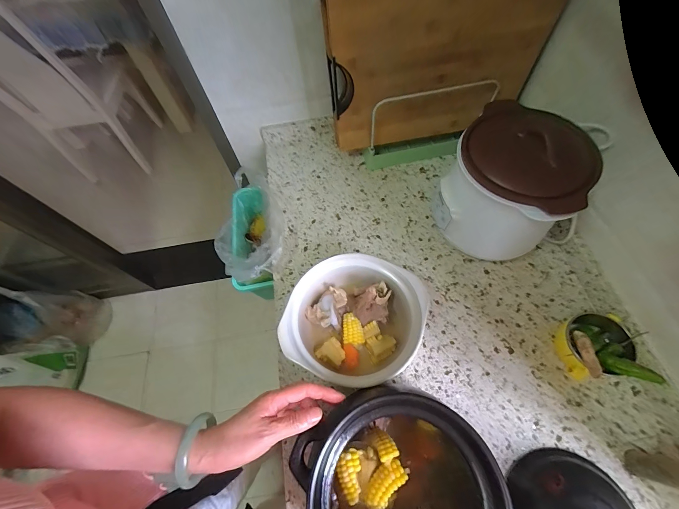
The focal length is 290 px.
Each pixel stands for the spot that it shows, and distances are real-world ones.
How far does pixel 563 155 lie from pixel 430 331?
0.340 meters

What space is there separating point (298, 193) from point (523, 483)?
0.656 metres

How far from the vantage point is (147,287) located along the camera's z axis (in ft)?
4.689

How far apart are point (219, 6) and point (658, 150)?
76.9 centimetres

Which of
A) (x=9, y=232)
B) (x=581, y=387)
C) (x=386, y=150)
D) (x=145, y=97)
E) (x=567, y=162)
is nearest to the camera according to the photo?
(x=567, y=162)

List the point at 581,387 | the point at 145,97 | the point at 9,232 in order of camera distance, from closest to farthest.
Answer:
the point at 581,387 < the point at 9,232 < the point at 145,97

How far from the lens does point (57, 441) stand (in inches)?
10.97

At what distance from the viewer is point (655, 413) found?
1.461 ft

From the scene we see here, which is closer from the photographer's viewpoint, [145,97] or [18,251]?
[18,251]

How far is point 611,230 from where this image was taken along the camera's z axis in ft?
1.641

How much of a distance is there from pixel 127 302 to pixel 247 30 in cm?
136.8

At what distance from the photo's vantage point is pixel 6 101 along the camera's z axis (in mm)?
1348

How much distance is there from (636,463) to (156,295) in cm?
168.2

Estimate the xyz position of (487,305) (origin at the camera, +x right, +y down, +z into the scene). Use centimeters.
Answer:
(27.7, 9.6, 54.2)

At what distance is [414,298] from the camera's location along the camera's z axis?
46.0 centimetres

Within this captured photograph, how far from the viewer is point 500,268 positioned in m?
0.574

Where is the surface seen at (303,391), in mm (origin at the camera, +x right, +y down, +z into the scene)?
(-42, 161, 341)

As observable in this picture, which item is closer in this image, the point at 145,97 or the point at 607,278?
the point at 607,278

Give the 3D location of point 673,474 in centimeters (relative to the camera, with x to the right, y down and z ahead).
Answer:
(40.6, 26.8, 35.2)

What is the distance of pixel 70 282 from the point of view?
4.222ft

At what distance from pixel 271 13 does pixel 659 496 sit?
3.078 feet

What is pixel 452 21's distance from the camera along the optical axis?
488 millimetres

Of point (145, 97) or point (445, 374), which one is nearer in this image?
point (445, 374)
